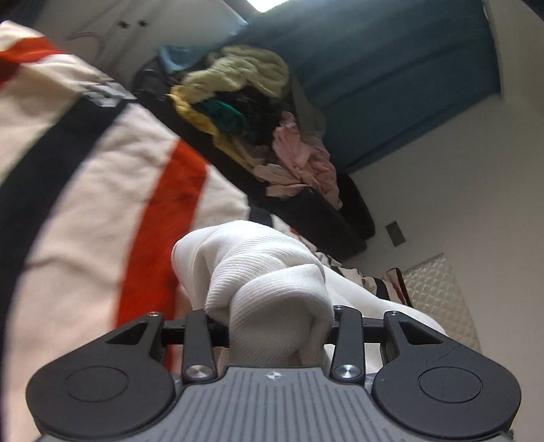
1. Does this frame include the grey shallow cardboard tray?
no
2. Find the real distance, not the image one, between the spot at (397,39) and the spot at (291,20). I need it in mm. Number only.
704
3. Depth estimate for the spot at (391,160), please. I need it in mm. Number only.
1807
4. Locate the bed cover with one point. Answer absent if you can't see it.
(102,190)
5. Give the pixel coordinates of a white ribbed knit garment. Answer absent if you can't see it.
(268,282)
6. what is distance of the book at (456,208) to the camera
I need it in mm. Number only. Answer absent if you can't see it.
absent
